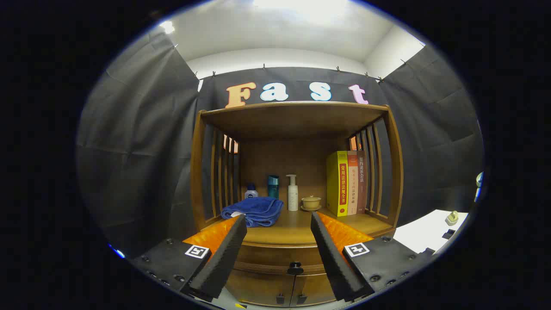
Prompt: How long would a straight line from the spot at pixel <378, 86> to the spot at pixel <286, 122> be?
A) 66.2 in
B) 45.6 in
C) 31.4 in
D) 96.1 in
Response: A

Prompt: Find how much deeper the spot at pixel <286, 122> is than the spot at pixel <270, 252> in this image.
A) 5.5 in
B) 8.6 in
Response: B

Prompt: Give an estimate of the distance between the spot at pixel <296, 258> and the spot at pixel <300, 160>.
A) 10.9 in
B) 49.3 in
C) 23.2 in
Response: C

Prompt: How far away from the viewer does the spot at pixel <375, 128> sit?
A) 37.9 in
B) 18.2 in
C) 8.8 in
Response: B

